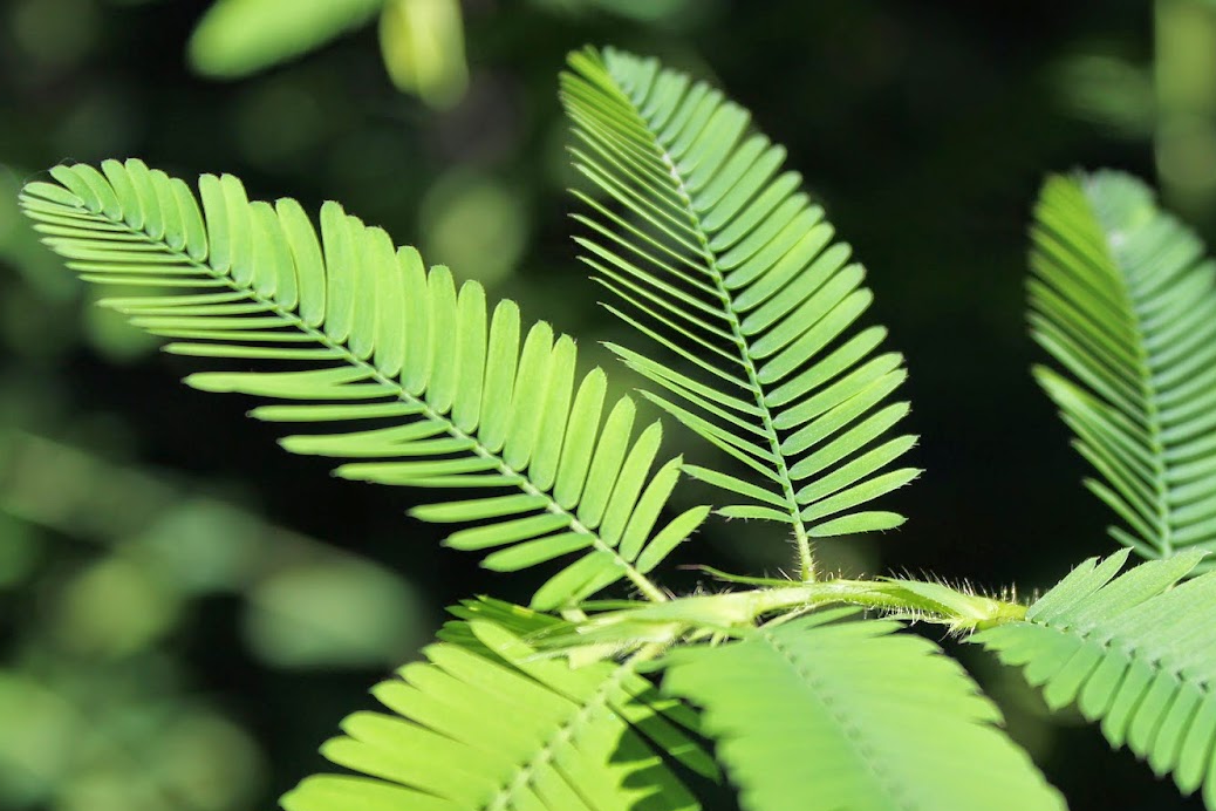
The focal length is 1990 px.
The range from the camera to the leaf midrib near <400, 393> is 0.118 m.
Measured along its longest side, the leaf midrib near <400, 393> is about 0.041 m.
